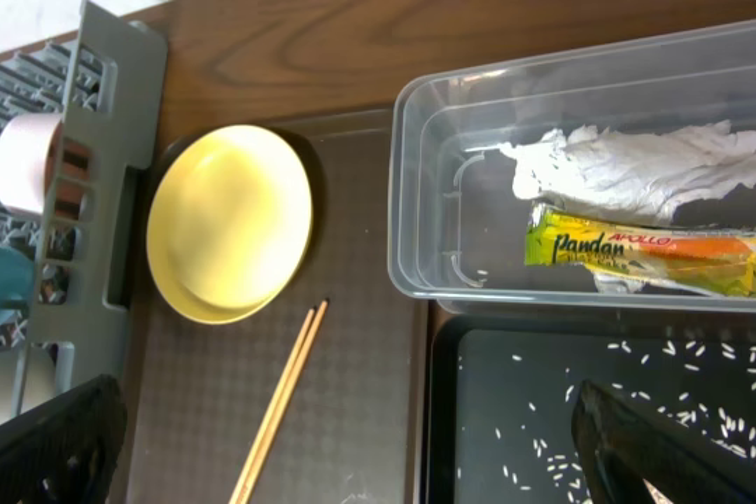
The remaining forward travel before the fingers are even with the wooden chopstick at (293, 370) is 9.1 inches.
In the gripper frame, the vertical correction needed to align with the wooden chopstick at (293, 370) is 7.0 inches down.
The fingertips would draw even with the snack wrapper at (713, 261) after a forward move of 6.5 inches.
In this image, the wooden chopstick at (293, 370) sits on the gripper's left.
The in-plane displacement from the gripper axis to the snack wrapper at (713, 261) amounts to 8.4 inches right and 1.7 inches down.
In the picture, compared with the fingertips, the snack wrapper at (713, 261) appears higher.
